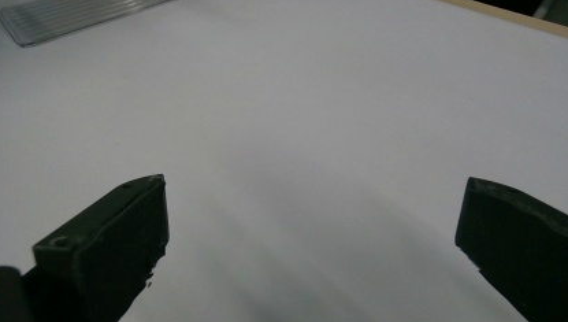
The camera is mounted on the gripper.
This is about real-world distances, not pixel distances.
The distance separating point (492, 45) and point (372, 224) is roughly 9.3 inches.
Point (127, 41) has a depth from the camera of 10.8 inches.
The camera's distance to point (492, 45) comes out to 10.8 inches.
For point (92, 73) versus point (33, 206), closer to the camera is point (33, 206).
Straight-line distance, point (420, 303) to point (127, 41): 12.0 inches.
